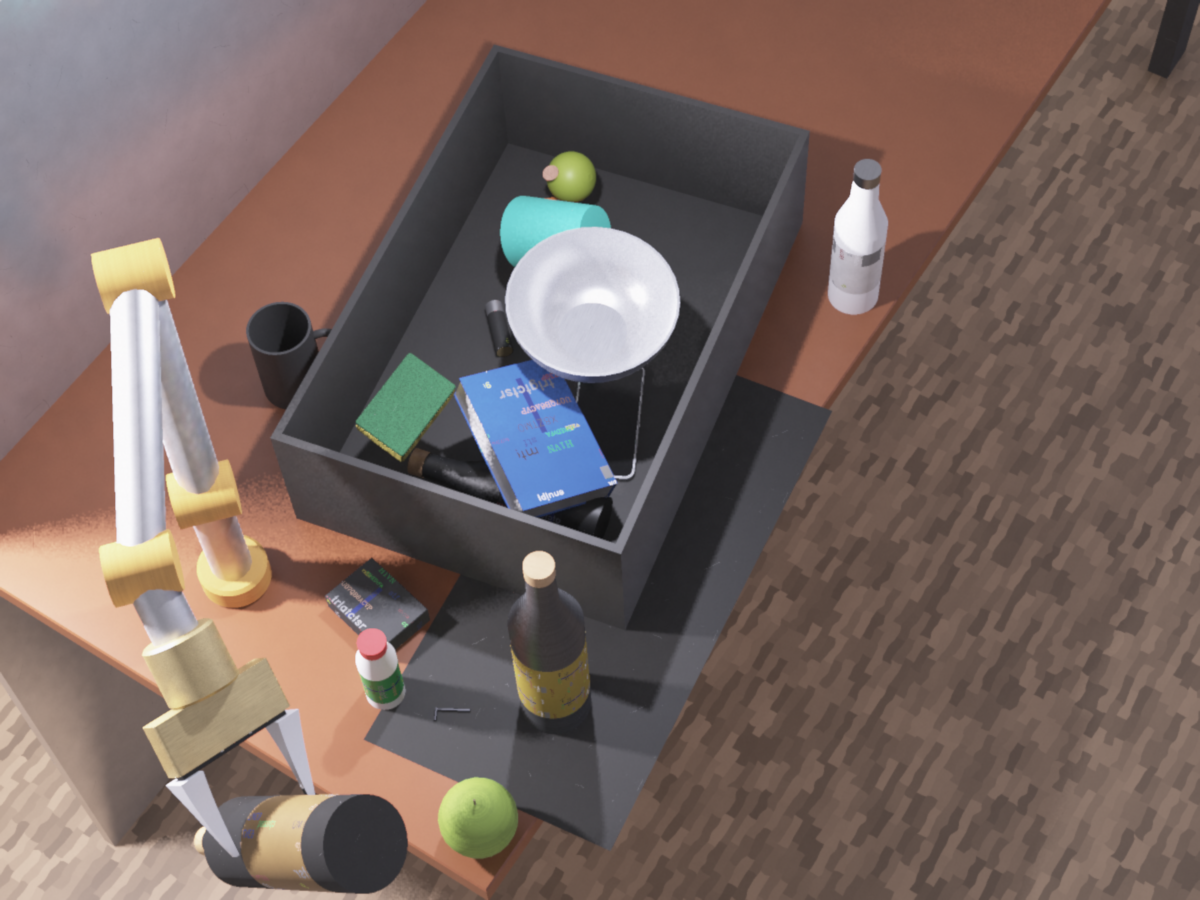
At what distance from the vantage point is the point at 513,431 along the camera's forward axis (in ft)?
7.191

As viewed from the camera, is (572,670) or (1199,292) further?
(1199,292)

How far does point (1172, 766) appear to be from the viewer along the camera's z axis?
3.074 metres

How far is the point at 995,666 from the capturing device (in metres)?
3.173

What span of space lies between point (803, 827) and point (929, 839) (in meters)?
0.189

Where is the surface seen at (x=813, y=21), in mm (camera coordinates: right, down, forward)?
(282, -566, 2663)

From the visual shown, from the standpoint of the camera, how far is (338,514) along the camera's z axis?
7.325 ft

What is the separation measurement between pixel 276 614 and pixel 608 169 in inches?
28.24

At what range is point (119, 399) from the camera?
1.884 meters

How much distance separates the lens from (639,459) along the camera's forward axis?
2307mm

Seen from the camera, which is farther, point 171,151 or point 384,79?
point 384,79

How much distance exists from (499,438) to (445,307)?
306 mm

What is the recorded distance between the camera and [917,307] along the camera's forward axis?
11.636ft

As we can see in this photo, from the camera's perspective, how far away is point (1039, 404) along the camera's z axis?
3.430m

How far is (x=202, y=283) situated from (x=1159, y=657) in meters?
1.625

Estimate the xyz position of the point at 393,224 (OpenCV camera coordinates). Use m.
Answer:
(-0.234, -0.256, 2.289)

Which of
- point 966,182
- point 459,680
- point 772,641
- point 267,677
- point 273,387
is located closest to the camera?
point 267,677
